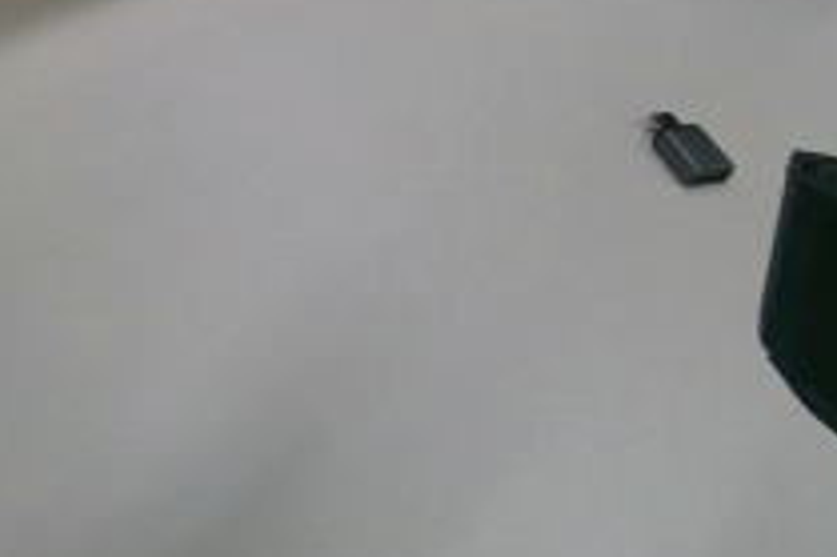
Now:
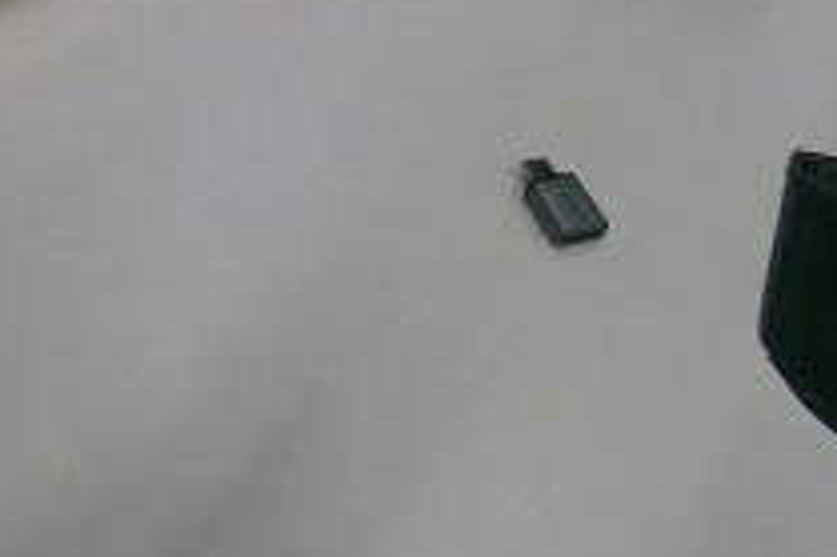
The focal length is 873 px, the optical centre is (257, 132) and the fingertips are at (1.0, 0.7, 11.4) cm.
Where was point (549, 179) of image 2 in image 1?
[676, 129]
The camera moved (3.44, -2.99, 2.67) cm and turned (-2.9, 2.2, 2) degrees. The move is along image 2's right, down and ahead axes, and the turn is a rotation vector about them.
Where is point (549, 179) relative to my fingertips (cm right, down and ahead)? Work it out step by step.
Match in image 1: (676, 129)
Lens distortion: small
With the camera's turn undone = (676, 129) rotated by (2.9, -2.2, -2) degrees = (635, 71)
Parallax in y = 71 - 179 = -108 px
Pixels from centre = 71 - 132 = -61 px
Depth = (focal length * move down - pixels from centre * move ahead) / parallax = (873 * (-2.99) - (-61) * 2.67) / (-108) = (-2610.27 - (-162.87)) / (-108) = -2447.4 / (-108) = 22.7 cm
Right of the camera = (x - centre x) * depth / focal length = (549 - 257) * 22.7 / 873 = 7.6 cm
Down from the camera = (y - centre y) * depth / focal length = (179 - 132) * 22.7 / 873 = 1.2 cm
Offset = (right, down, depth) - fingertips = (7.6, 1.2, 22.7) - (1.0, 0.7, 11.4) = (6.6, 0.5, 11.3) cm
Between the fingers? no
